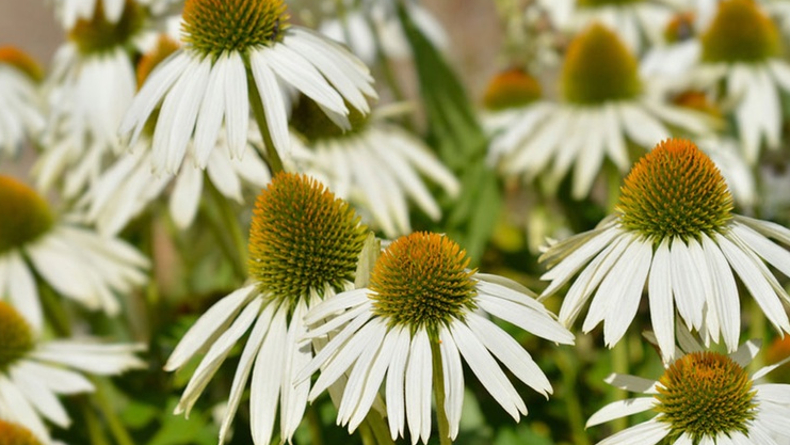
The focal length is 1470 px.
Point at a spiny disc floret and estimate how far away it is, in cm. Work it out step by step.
Location: (302, 239)
Endpoints: (297, 174), (306, 297)
Apparent size = sqrt((306 - 297)^2 + (297 - 174)^2) = 123 px
Actual size: about 3.5 cm
Depth = focal length * actual size / apparent size = 1470 * 3.5 / 123 = 41.8 cm
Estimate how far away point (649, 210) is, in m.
0.412
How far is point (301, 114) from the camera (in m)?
0.579
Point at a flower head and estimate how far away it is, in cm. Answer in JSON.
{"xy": [677, 254], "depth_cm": 40.7}
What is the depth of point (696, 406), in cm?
39.7
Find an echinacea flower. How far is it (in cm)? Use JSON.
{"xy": [275, 305], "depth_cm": 42.4}
